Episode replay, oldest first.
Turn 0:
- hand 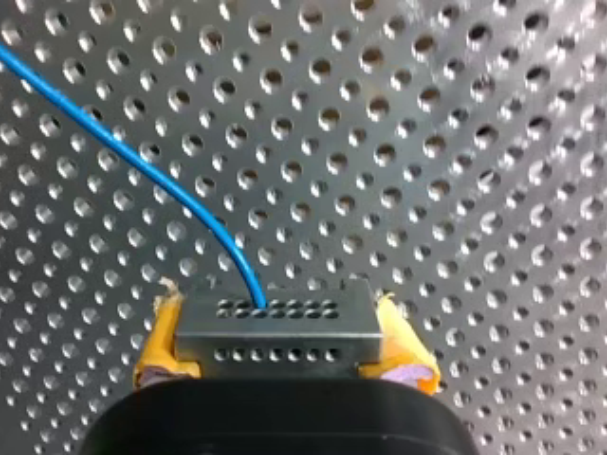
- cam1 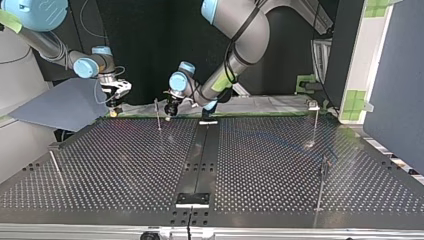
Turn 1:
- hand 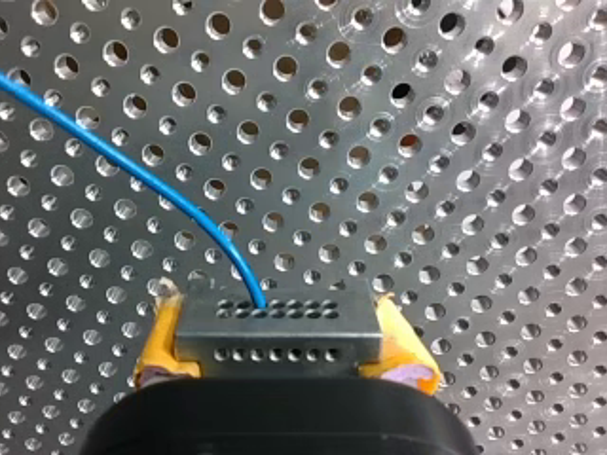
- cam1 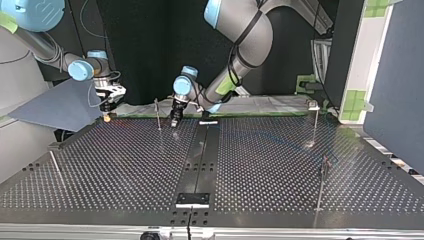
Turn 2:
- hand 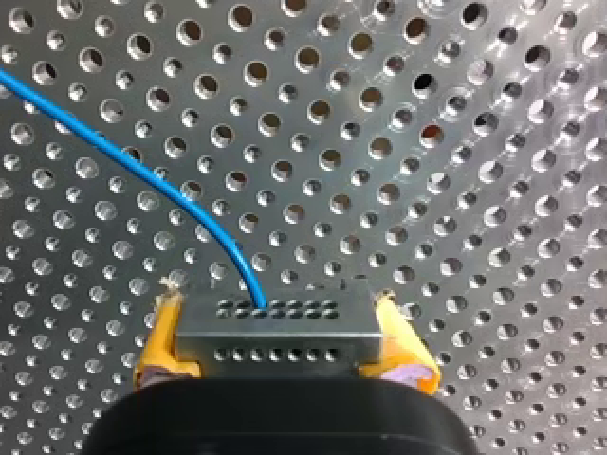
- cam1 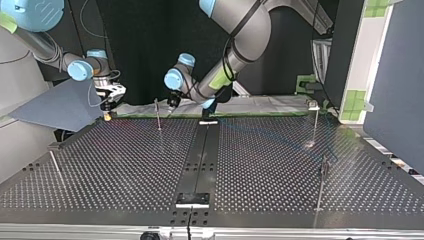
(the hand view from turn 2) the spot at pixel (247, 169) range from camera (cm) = 23.6
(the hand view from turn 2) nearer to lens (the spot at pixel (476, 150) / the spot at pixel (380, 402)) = spot at pixel (380, 402)
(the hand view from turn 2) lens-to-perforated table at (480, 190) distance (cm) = 23.9
